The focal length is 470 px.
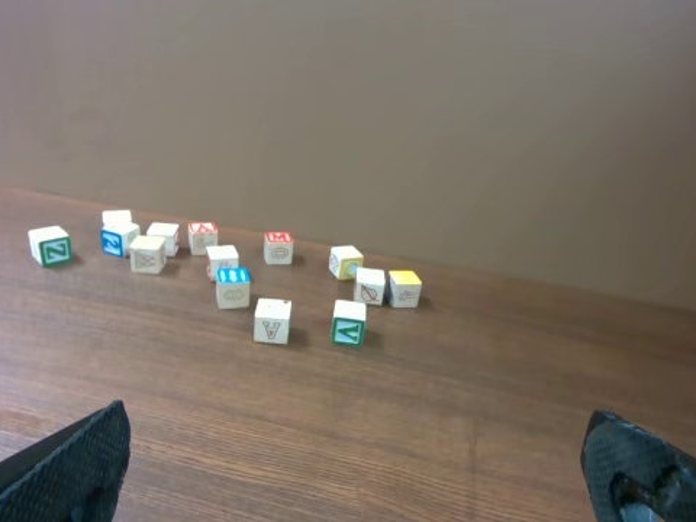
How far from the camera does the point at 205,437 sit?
328 millimetres

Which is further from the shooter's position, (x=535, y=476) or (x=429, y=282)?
(x=429, y=282)

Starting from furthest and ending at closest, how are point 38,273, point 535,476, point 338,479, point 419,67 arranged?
1. point 419,67
2. point 38,273
3. point 535,476
4. point 338,479

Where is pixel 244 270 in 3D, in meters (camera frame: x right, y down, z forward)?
(-0.105, 0.010, 0.483)

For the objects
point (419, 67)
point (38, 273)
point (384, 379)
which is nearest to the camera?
point (384, 379)

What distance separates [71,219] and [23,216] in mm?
57

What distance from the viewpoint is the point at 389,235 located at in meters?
0.637

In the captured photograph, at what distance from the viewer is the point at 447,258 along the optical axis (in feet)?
2.096

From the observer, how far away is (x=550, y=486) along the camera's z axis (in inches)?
12.87

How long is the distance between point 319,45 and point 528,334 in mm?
405

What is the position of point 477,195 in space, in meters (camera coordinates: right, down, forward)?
(0.166, -0.084, 0.595)

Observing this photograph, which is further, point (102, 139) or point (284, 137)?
point (102, 139)

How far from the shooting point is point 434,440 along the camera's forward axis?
0.353 metres

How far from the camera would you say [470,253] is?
631 mm

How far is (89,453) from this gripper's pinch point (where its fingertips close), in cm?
4.8

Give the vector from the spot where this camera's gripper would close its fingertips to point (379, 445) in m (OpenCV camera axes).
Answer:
(0.021, 0.100, 0.247)

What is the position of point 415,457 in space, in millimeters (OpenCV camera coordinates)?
(49, 141, 336)

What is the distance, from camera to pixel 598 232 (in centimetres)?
59.1

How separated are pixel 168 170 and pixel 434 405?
1.556ft

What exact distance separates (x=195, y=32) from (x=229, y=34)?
0.044 m

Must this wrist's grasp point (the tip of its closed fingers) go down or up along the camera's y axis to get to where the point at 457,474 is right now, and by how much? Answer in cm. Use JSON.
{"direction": "down", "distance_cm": 11.5}

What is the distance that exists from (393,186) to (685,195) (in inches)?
13.90

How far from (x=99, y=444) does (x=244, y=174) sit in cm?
57.4

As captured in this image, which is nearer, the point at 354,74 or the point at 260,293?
the point at 260,293

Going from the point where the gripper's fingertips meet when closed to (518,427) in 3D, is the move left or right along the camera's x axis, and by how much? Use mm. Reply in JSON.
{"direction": "right", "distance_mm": 136}

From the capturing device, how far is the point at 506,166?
0.575 m

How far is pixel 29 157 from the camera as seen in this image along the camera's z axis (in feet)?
2.194
